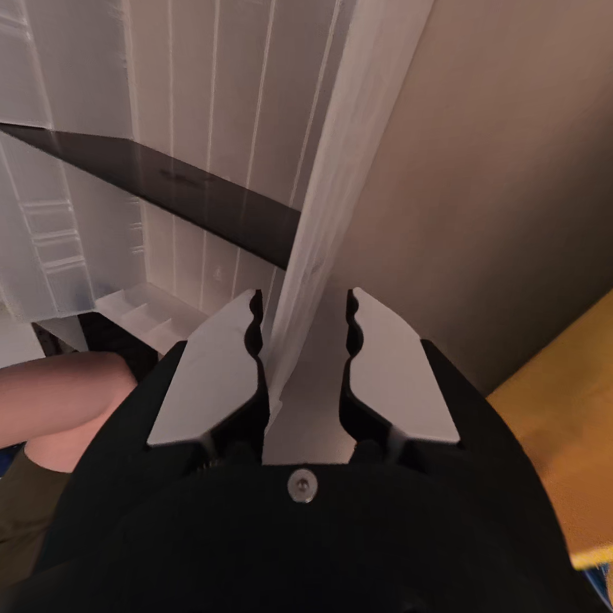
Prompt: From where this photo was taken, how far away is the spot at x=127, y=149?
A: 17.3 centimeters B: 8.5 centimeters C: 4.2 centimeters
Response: A

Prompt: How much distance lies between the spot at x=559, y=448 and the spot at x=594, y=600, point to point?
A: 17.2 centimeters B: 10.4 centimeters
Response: A

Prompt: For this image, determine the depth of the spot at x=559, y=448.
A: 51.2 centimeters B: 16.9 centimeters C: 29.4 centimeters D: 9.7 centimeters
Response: D

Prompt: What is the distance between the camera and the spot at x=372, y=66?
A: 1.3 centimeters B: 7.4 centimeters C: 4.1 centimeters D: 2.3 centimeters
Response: B

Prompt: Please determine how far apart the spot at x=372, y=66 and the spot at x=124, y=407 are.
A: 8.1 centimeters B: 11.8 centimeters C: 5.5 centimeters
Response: B

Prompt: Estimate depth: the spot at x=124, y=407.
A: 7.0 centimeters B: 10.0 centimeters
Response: A

